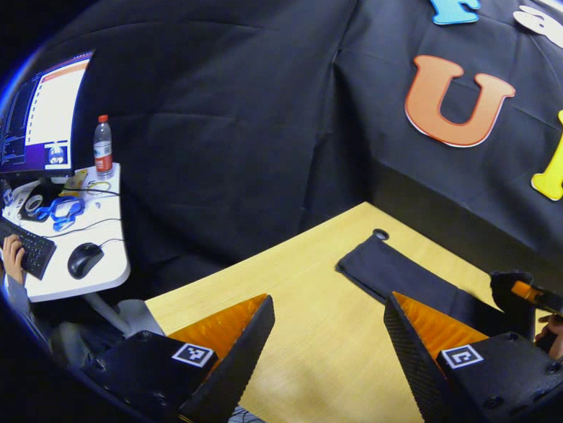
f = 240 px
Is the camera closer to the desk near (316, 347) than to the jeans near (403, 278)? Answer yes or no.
Yes

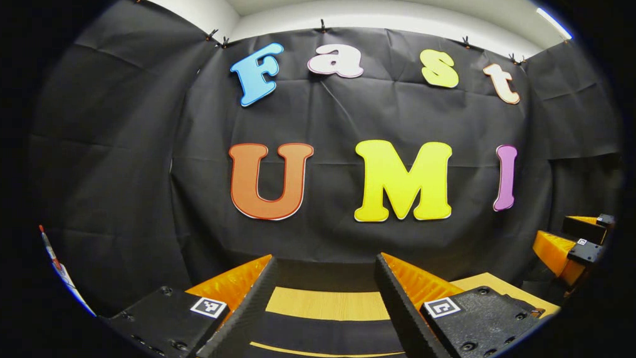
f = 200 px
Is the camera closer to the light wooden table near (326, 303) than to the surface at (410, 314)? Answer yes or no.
No

